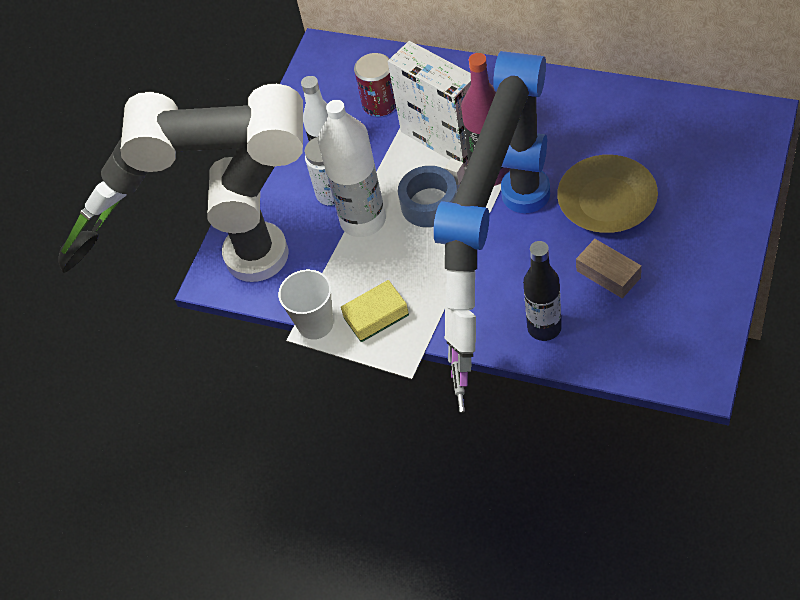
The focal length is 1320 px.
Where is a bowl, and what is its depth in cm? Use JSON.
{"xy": [77, 250], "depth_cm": 244.3}
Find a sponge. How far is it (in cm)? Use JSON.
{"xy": [374, 310], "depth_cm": 230.7}
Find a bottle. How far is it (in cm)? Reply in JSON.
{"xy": [542, 295], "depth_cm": 216.1}
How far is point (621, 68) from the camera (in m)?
2.591
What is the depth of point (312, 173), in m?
2.430
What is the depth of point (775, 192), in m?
2.388
